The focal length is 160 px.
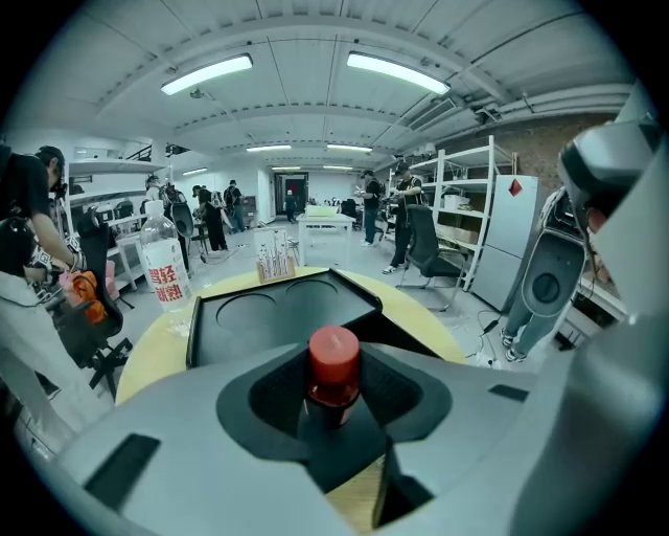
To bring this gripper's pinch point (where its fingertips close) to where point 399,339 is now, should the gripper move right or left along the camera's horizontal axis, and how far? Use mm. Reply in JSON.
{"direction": "right", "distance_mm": 80}

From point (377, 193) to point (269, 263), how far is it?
11.071 feet

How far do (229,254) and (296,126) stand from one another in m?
3.375

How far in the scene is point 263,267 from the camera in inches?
15.80

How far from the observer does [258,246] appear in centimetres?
38.9

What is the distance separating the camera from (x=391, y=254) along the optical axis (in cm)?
316.5

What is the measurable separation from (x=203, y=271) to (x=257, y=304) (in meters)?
2.680

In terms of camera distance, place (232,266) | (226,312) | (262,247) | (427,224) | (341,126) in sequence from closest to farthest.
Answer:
1. (226,312)
2. (262,247)
3. (427,224)
4. (232,266)
5. (341,126)

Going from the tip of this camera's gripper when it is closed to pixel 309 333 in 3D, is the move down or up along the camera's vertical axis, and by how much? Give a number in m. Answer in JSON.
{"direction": "down", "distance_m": 0.023}

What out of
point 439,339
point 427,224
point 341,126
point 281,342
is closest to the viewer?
point 281,342

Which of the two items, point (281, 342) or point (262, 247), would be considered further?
point (262, 247)

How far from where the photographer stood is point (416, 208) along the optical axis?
124.8 centimetres

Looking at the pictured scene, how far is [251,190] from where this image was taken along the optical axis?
4.614 m

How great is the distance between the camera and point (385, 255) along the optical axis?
3.085 m

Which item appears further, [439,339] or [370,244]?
[370,244]

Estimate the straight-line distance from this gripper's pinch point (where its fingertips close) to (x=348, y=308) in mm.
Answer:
112

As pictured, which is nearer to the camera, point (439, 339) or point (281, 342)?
point (281, 342)

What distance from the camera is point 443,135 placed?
7.646 ft

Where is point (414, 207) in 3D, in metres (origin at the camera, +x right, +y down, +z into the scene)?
(0.723, -0.535, 1.279)

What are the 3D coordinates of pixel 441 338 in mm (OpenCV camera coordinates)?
(201, 133, 246)

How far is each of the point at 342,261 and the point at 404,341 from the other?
2.476 metres

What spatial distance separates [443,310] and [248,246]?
3710 millimetres

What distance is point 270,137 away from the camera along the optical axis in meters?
3.509

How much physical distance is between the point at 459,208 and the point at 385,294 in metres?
2.389

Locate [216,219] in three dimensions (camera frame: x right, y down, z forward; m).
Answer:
(-2.384, -0.978, 2.713)

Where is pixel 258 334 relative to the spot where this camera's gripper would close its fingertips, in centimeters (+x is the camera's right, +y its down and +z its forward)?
(-9.4, 2.3, 5.2)

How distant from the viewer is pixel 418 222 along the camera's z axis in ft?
4.360
